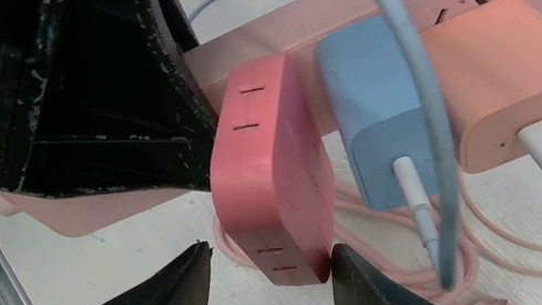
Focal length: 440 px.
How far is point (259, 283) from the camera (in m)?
0.307
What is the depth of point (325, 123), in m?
0.155
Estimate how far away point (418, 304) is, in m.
0.092
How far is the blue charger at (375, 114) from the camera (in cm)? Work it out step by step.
Actual size ≈ 2.1 cm
Endpoints: (339, 127), (418, 101)
Apparent size = √((418 − 339)² + (127 − 101)²) = 83 px
Distance from the camera = focal length × actual size / apparent size = 440 × 2.1 / 83 = 11.1 cm
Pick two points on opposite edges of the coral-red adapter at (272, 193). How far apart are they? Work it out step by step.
Actual size ≈ 6.8 cm
Endpoints: (272, 55), (272, 282)
Apparent size = 282 − 55 = 227 px
